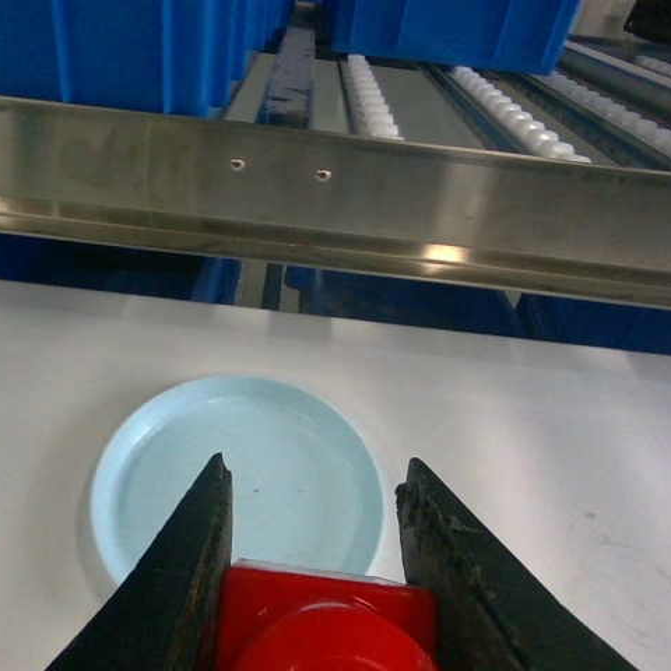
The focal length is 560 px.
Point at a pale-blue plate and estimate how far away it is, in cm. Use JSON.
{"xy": [306, 485], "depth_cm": 37.6}
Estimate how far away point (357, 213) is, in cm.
38.7
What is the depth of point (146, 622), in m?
0.06
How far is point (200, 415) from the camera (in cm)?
40.5
